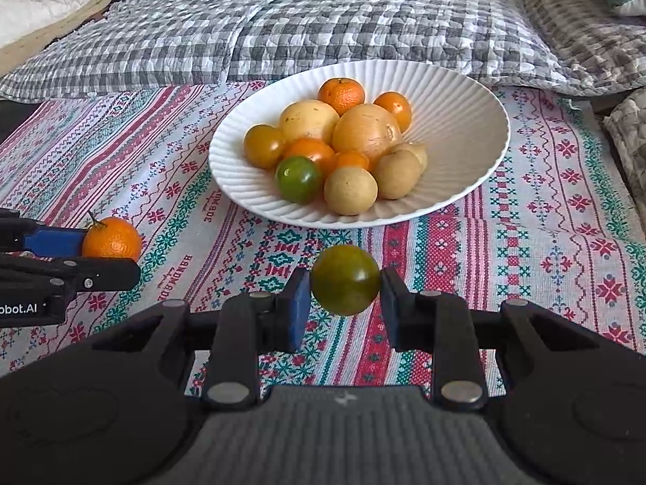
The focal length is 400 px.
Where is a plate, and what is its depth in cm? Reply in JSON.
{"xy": [464, 125], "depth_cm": 27.9}
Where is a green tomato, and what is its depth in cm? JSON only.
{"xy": [298, 175], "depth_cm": 22.3}
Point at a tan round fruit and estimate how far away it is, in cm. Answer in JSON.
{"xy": [351, 187], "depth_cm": 20.1}
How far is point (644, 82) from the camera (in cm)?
26.6
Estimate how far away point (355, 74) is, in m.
0.35
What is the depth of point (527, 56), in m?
0.33
